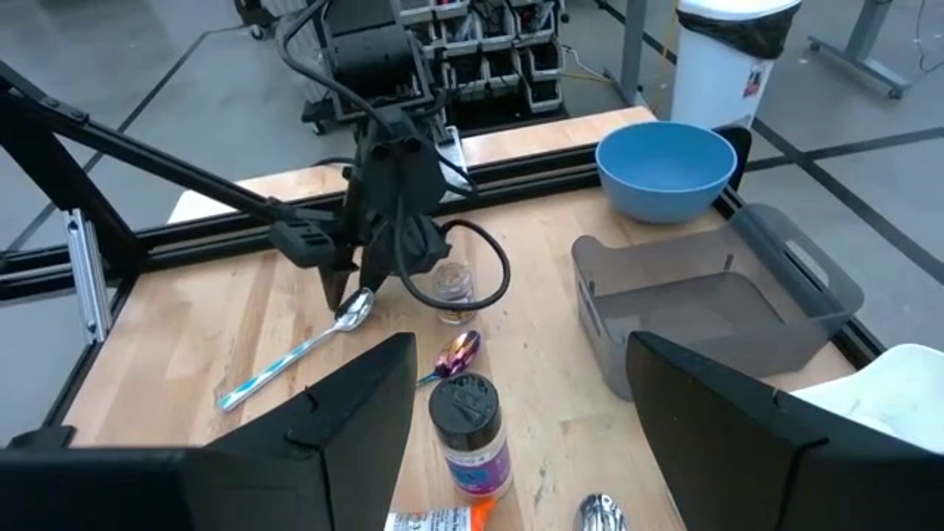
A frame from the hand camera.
| gripper lateral delta to the spoon at (x=351, y=311) | 14 cm to the left |
| tool tip to the grey bin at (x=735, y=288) along axis | 34 cm |
| lateral correction for the grey bin | 25 cm to the right |
| fingertip advance needed to reach the spoon at (x=351, y=311) | 35 cm |
